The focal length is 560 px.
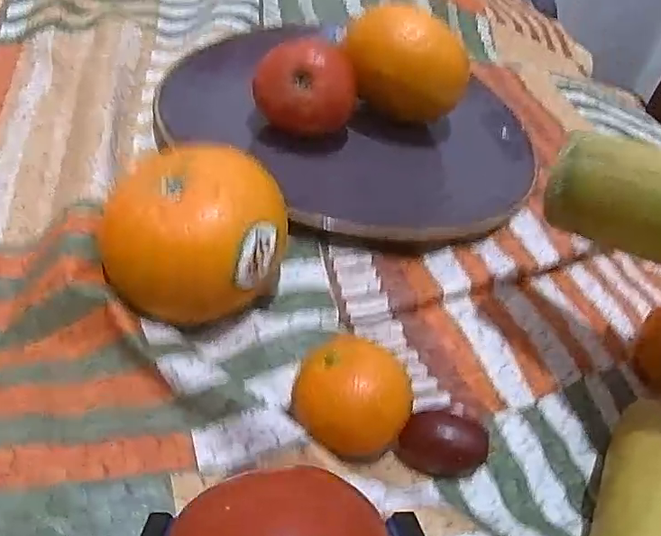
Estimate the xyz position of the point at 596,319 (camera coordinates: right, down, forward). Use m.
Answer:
(0.114, 0.017, 0.219)

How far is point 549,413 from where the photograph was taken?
0.181 metres

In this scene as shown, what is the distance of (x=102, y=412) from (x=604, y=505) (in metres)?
0.156

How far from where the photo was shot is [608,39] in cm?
182.8

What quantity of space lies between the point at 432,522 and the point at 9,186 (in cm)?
22.7

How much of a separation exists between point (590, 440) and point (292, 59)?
0.204 m

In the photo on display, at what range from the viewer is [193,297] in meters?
0.167

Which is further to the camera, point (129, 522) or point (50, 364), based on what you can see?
point (50, 364)

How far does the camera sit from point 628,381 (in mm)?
199

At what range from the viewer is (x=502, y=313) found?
0.209 meters

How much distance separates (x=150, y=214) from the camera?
164 millimetres

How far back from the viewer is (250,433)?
0.151 m

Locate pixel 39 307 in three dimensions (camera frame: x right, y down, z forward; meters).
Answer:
(-0.102, 0.010, 0.176)

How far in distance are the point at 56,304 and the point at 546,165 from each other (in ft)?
0.853

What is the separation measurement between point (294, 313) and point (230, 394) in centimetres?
4.4

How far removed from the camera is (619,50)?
1892mm

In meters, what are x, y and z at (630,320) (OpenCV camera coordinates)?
(0.135, 0.017, 0.224)

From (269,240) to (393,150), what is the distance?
0.428 ft

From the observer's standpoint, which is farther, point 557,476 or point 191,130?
point 191,130

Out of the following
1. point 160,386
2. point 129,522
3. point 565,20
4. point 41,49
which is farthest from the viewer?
point 565,20

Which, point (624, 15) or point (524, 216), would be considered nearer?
point (524, 216)

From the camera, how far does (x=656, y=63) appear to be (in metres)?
1.933

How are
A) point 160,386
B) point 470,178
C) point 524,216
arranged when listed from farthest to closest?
1. point 470,178
2. point 524,216
3. point 160,386
